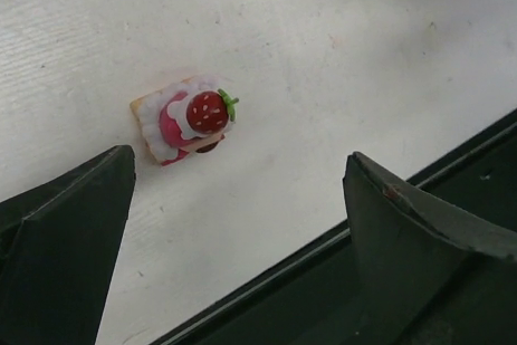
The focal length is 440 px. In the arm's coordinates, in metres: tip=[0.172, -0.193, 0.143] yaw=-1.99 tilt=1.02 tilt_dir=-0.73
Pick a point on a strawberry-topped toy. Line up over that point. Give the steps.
Strawberry-topped toy: at (185, 117)
Going straight down, the gripper lands at: (164, 150)
Error right in the image ≈ 0.003 m
Error up in the image ≈ 0.017 m
Image right, in the arm's axes = (cos(yaw), sin(yaw)) = (cos(-1.99), sin(-1.99)) = (-0.407, -0.913)
Image up, in the arm's axes = (-sin(yaw), cos(yaw)) = (0.913, -0.407)
Move = error right × image right + error up × image up = 0.003 × (-0.407, -0.913) + 0.017 × (0.913, -0.407) = (0.014, -0.010) m
New position = tip + move = (0.172, -0.193) + (0.014, -0.010) = (0.186, -0.203) m
Distance to move = √(0.014² + (-0.010)²) = 0.017 m
Lined up to begin with (within 0.02 m)? 0.017 < 0.02, so yes
